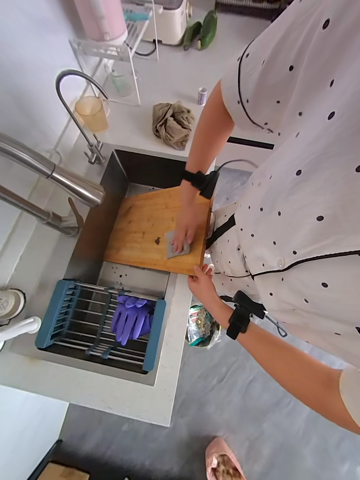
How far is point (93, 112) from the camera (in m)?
0.577
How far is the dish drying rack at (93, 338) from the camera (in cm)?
51.3
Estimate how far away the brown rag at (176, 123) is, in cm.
62.3
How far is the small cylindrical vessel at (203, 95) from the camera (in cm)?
66.4
